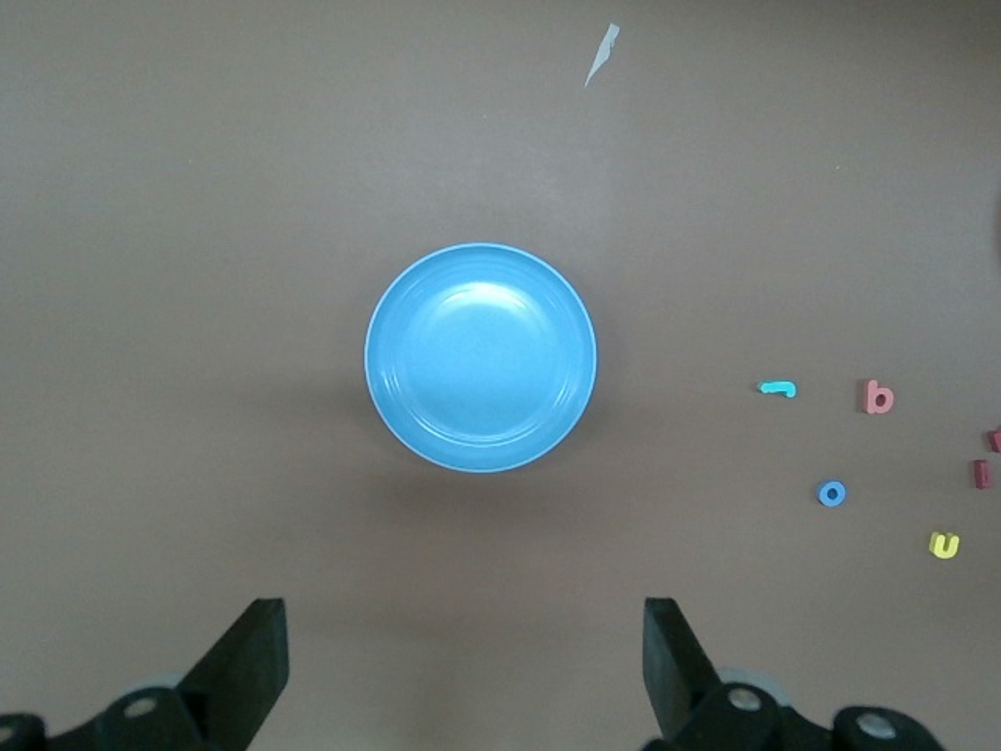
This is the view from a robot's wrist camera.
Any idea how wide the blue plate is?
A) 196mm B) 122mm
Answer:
A
